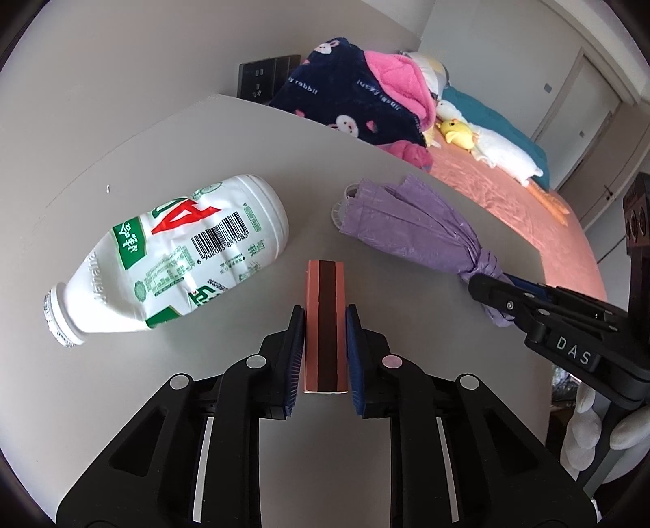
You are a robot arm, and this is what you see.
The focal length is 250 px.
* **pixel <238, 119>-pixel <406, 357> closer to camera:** Pixel <406, 357>.
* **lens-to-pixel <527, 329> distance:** 90mm.
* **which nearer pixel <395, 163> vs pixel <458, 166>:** Pixel <395, 163>.
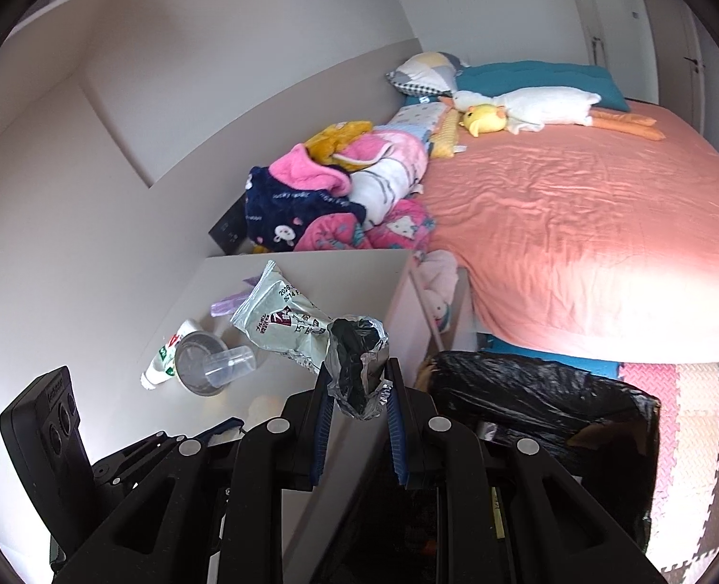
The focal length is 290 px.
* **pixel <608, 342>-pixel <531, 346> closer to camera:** Pixel <608, 342>.
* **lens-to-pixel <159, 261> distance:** 511mm.
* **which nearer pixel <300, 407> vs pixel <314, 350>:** Pixel <300, 407>.
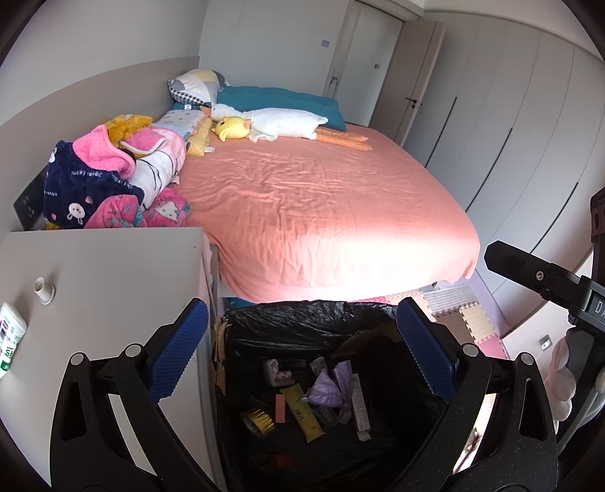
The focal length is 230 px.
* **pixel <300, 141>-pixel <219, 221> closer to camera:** Pixel <219, 221>.
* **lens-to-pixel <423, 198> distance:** 1179mm.
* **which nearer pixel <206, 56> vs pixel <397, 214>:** Pixel <397, 214>.
